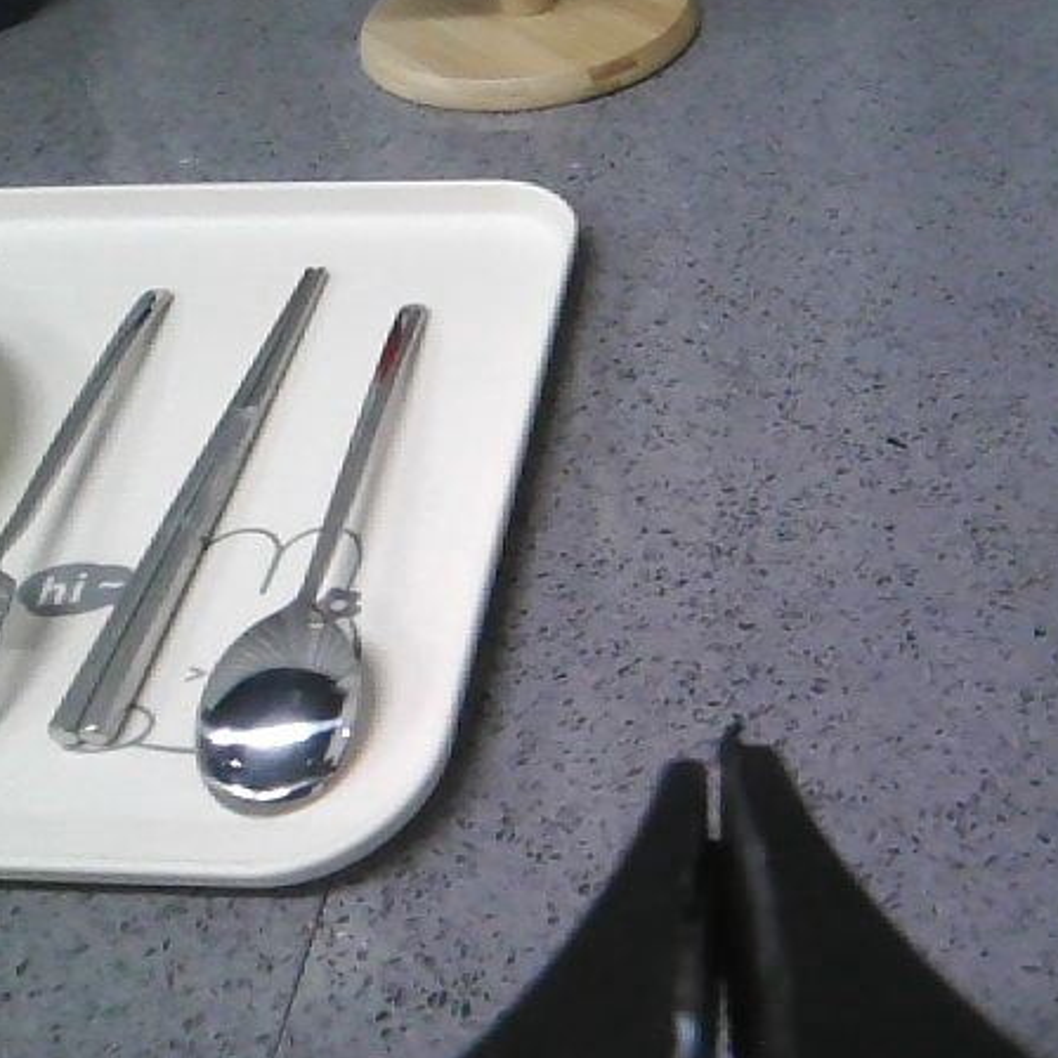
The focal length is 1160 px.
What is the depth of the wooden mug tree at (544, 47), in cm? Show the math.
True span ≈ 13.9 cm
Opposite edges: (362, 47), (686, 47)
Apparent span = 686 − 362 = 324 px
Depth = focal length × true span ÷ apparent span = 1160 × 13.9 ÷ 324 = 49.8 cm
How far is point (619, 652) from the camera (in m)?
0.283
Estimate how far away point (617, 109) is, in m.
0.472
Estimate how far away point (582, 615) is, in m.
0.292
